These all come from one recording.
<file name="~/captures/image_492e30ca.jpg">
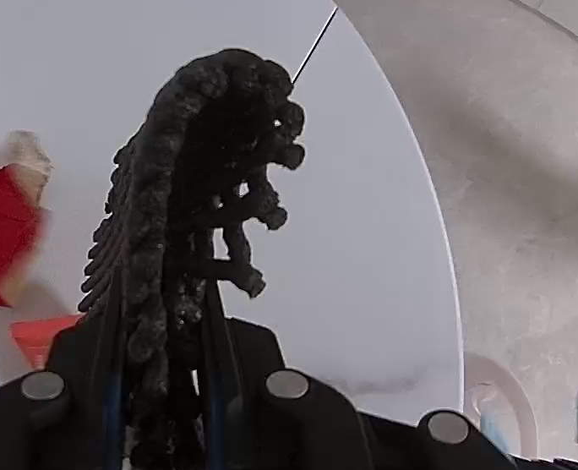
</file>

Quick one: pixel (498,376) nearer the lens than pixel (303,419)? No
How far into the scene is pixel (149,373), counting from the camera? About 9.1 cm
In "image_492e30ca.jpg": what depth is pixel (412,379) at About 30.4 cm
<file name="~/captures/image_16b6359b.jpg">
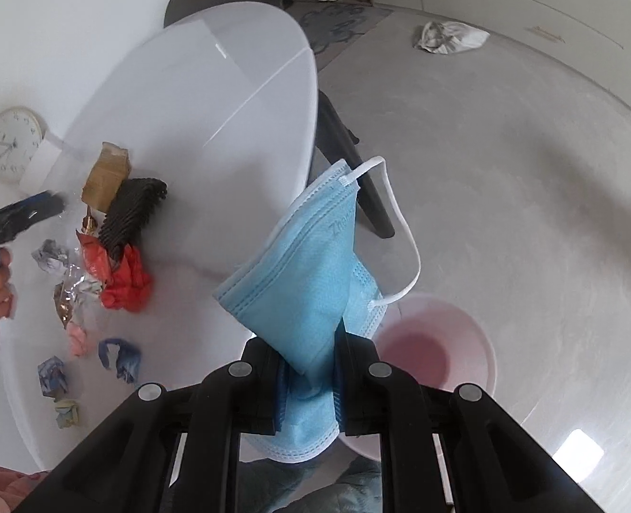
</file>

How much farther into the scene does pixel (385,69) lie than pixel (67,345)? About 91.3 cm
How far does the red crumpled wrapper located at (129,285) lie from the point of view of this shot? About 24.0 cm
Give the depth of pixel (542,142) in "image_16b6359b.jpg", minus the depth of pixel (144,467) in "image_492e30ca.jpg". 76.2 cm
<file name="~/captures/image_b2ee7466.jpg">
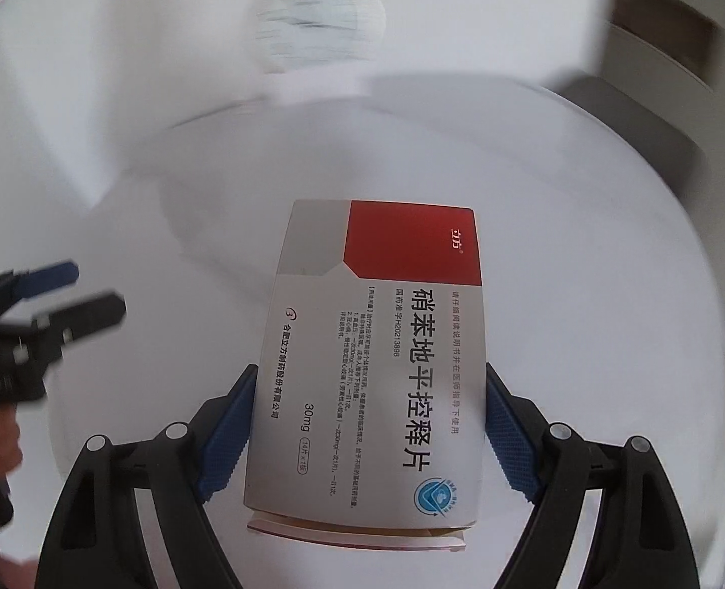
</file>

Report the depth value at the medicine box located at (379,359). About 10.1 cm
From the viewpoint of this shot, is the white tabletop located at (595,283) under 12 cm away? No
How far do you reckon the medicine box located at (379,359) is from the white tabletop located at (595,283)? About 33.9 cm
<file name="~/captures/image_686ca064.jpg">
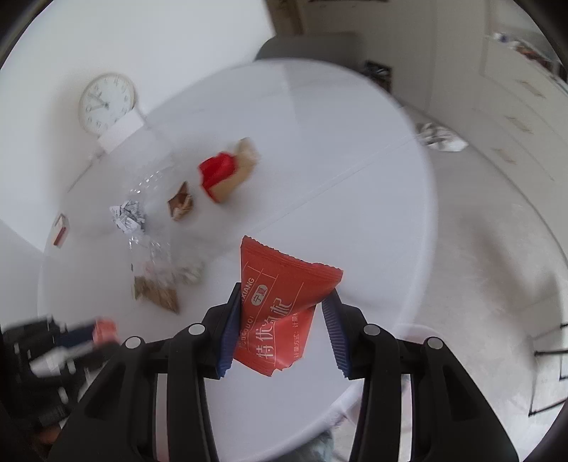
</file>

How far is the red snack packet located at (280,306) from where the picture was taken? About 9.8 cm
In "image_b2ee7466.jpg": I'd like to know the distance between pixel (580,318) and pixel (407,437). About 29.5 cm
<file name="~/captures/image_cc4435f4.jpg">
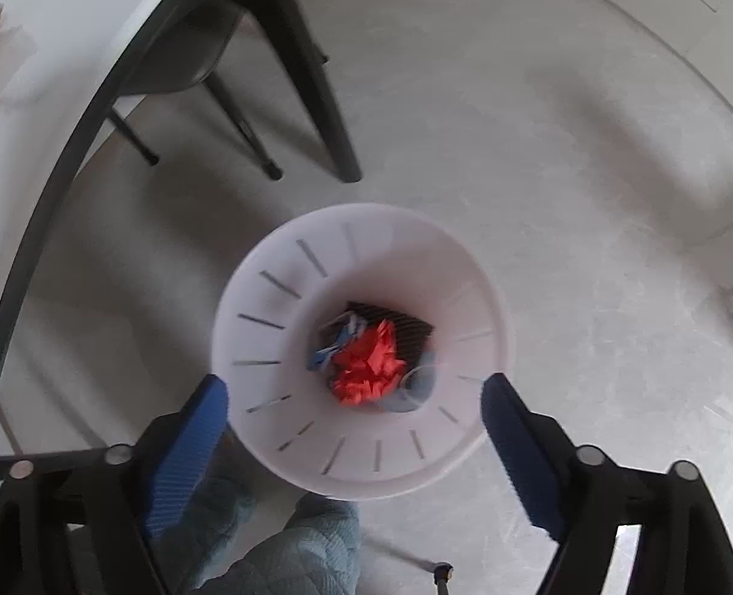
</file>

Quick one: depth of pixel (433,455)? About 31.6 cm
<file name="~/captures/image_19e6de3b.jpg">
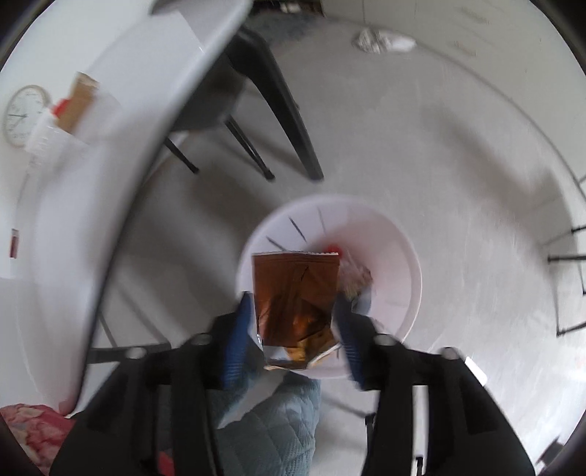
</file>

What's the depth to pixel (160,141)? About 12.1 cm
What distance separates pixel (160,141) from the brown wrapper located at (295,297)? About 13.1 cm
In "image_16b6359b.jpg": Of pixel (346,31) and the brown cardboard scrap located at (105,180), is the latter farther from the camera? No
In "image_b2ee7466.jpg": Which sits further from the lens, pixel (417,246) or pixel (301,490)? Pixel (417,246)
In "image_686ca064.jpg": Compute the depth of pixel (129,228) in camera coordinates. About 29.3 cm
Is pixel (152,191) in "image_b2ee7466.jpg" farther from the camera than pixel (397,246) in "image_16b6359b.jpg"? No
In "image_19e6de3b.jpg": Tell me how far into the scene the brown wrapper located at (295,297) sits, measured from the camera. About 12.0 cm
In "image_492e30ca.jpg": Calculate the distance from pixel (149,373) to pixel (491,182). About 138.3 cm
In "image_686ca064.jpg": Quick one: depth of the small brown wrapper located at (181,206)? About 30.5 cm
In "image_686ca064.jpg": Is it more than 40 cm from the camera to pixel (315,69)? Yes
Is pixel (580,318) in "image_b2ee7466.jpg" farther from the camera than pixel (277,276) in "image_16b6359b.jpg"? Yes
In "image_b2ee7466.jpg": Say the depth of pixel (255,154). About 48.8 cm
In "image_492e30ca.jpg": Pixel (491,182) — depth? About 133.8 cm
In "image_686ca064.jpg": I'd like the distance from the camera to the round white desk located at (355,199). About 26.3 cm
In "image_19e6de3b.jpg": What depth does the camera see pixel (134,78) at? About 15.4 cm
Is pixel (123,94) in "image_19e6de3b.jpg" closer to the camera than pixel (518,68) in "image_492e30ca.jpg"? Yes
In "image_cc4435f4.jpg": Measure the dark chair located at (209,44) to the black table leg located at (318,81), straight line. About 21.4 cm
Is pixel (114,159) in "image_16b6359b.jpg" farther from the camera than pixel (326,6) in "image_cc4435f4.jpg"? No
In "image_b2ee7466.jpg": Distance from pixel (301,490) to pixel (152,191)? About 62.0 cm
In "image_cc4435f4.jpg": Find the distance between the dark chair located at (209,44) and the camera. About 49.3 cm
